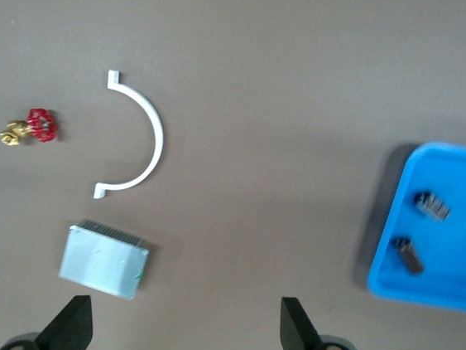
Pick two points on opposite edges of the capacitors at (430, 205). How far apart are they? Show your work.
Real span ≈ 3.3 cm
Edges: (425, 214), (437, 196)
Apparent span = sqrt((437 - 425)^2 + (214 - 196)^2) = 22 px
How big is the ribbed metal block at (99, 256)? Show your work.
Real span ≈ 13.4 cm
Edges: (65, 245), (143, 271)
Apparent span = sqrt((143 - 65)^2 + (271 - 245)^2) = 82 px
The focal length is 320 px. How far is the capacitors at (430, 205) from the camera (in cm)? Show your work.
Distance = focal length * real span / apparent span = 320 * 3.3 / 22 = 48.0 cm
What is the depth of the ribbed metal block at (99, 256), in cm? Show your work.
Distance = focal length * real span / apparent span = 320 * 13.4 / 82 = 52.3 cm
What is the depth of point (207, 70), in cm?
47.9
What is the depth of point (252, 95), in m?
0.49
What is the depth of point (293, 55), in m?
0.47
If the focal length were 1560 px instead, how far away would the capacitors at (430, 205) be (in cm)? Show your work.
Distance = focal length * real span / apparent span = 1560 * 3.3 / 22 = 234.0 cm
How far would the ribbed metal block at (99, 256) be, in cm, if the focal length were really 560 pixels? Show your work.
Distance = focal length * real span / apparent span = 560 * 13.4 / 82 = 91.5 cm
